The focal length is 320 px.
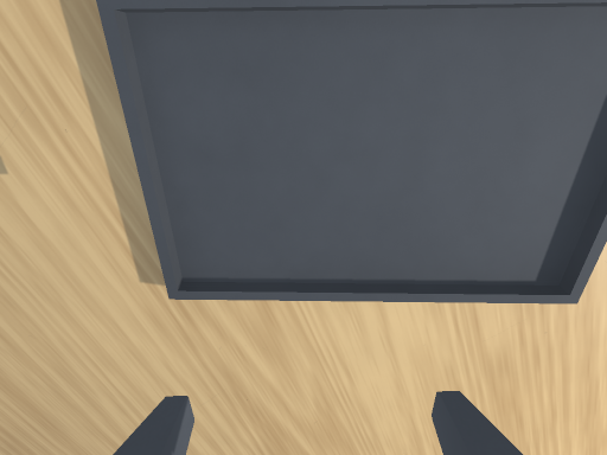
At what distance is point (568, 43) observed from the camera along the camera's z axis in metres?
0.168

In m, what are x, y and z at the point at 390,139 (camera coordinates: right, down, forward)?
(0.052, -0.052, 0.192)

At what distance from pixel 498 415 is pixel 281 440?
0.214 meters

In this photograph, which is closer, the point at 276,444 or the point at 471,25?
the point at 471,25

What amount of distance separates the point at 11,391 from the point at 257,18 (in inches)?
15.63

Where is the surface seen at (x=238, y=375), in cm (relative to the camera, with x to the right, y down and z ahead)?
(-5.8, 13.3, 29.2)

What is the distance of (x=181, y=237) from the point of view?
0.226 metres

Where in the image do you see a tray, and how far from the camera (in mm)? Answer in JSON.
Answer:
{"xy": [368, 146], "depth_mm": 194}

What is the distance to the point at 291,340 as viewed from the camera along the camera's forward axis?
27.1cm

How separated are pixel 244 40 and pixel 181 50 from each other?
3.5 cm

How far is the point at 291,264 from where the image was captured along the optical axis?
23.4 centimetres

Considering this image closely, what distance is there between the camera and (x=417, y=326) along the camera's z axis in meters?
0.261

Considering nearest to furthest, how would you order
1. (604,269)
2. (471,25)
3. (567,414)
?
(471,25) < (604,269) < (567,414)

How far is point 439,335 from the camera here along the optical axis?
0.868ft

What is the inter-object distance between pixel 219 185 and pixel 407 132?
12.0 centimetres

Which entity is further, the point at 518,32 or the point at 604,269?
the point at 604,269

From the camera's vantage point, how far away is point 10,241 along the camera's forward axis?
0.235m

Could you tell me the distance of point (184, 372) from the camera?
29.2 cm
